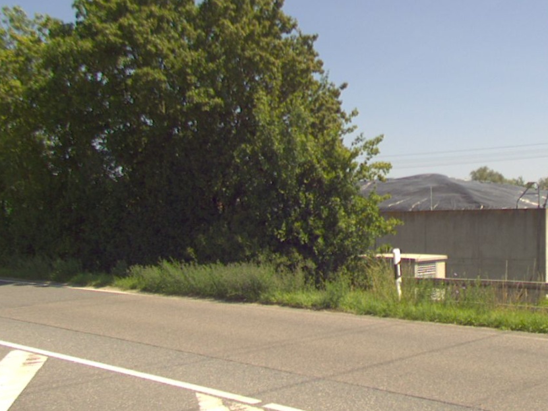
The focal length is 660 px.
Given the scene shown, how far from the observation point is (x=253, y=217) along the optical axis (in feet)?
49.4

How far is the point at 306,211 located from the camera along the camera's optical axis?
14915 millimetres

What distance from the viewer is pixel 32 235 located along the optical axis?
72.1 ft

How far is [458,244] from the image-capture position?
88.6ft

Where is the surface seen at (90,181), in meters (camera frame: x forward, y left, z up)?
(20.28, 5.44, 0.70)

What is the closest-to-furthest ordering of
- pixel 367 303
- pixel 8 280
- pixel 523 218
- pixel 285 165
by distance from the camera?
pixel 367 303
pixel 285 165
pixel 8 280
pixel 523 218

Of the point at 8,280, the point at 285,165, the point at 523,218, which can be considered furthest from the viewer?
the point at 523,218

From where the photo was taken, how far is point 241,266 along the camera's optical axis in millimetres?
12738

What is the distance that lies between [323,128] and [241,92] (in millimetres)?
2419

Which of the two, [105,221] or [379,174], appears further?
[105,221]

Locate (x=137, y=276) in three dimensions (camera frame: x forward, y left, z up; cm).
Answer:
(1763, 354, -180)

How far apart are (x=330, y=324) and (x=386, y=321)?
89 cm

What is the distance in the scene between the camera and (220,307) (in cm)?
1241

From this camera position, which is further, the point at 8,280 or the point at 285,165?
the point at 8,280

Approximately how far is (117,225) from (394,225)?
27.9 feet

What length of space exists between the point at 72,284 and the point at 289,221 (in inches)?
221

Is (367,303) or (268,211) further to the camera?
(268,211)

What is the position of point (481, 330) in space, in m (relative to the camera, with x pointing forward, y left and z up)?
(9.09, -2.95, -1.74)

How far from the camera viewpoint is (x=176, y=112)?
16232mm

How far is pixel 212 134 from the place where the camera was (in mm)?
16515

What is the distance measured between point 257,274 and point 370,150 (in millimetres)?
4130

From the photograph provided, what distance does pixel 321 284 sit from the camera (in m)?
13.9

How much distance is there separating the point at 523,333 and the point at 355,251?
5649 mm
